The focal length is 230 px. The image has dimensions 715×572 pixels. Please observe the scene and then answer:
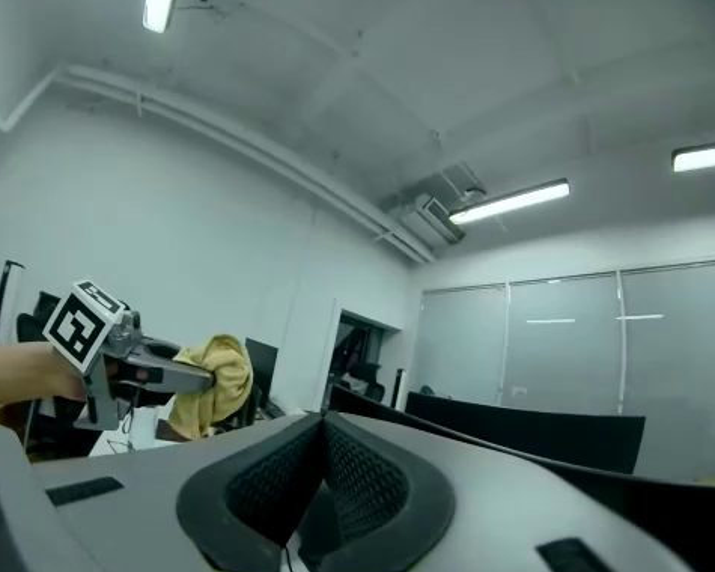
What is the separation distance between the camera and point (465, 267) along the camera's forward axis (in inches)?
113.74

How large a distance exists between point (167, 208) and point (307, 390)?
2.225 m

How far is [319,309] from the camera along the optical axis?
7.999 ft

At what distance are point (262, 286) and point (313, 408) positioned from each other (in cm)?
142.9

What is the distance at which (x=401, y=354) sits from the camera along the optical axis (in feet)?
10.346

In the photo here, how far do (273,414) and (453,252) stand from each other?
9.624ft

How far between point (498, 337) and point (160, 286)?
3294 mm

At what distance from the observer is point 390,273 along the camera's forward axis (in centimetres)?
328.0

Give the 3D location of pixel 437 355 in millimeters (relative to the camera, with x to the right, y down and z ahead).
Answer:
(1030, 882, 2784)

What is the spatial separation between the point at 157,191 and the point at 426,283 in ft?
10.973

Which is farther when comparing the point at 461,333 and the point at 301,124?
the point at 461,333

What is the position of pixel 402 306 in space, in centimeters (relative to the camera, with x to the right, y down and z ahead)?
(67.7, 30.1, 338.5)

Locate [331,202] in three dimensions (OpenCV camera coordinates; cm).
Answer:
(-25.8, -88.2, 231.7)

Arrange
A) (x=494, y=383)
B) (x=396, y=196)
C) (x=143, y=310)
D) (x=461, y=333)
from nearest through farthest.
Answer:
(x=143, y=310)
(x=494, y=383)
(x=461, y=333)
(x=396, y=196)

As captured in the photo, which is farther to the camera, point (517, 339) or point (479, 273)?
point (479, 273)

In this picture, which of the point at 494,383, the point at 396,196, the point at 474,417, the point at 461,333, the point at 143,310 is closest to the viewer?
the point at 474,417

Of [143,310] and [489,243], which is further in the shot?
[489,243]

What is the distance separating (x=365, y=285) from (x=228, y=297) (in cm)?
166.1

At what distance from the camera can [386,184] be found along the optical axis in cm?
297.7

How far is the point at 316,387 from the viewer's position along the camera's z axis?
2309 millimetres

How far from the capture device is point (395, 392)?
2490mm

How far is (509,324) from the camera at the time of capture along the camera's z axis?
2.260m

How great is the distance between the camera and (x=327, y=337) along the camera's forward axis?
246.7 cm
